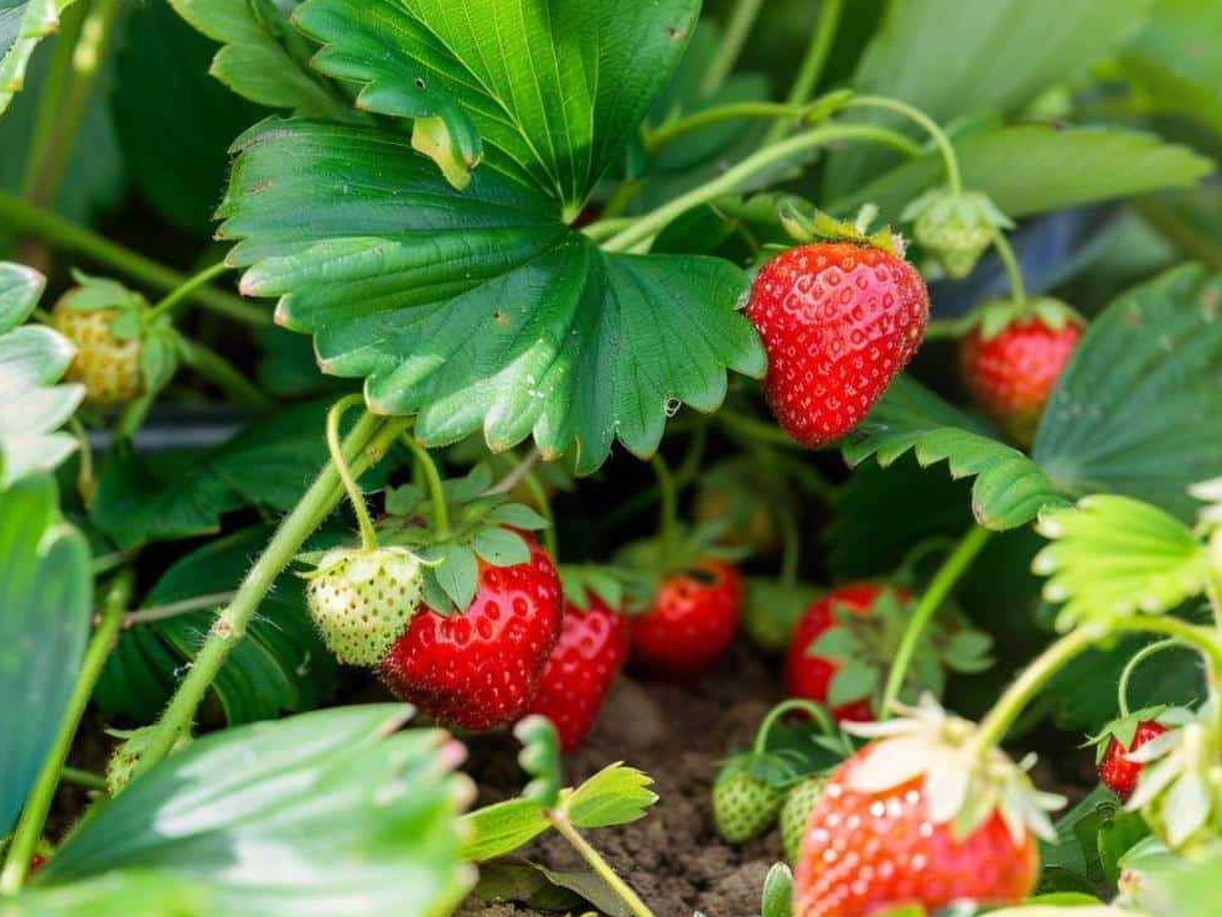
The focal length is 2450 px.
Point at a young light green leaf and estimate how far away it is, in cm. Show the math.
Location: (479, 298)
Edge pixels: (229, 196), (724, 392)
Span in pixels = √((724 - 229)² + (392 - 196)²) = 532 px
Physical span ≈ 8.4 cm
Distance = focal length × physical span / span in pixels = 2450 × 8.4 / 532 = 38.7 cm
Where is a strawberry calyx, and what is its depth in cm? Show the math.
Location: (953, 773)
Edge pixels: (847, 725), (1055, 830)
Span in pixels = √((1055 - 847)² + (830 - 725)²) = 233 px
Physical span ≈ 3.0 cm
Distance = focal length × physical span / span in pixels = 2450 × 3.0 / 233 = 31.5 cm
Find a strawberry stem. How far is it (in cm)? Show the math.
Location: (67, 736)
Edge pixels: (5, 891), (129, 566)
Span in pixels = √((129 - 5)² + (891 - 566)²) = 348 px
Physical span ≈ 4.9 cm
Distance = focal length × physical span / span in pixels = 2450 × 4.9 / 348 = 34.5 cm
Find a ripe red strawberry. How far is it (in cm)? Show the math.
Location: (899, 853)
Edge pixels: (801, 853), (1035, 853)
Span in pixels = 1035 - 801 = 234 px
Physical span ≈ 3.1 cm
Distance = focal length × physical span / span in pixels = 2450 × 3.1 / 234 = 32.5 cm
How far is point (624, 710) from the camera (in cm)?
46.3
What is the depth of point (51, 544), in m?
0.320
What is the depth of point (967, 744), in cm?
31.7
